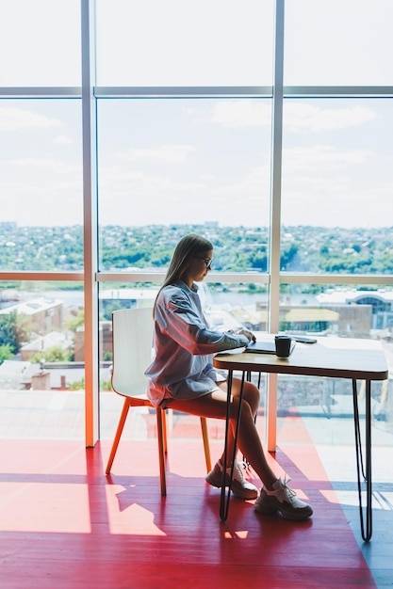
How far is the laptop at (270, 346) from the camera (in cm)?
243.8
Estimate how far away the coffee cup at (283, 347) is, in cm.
227.0
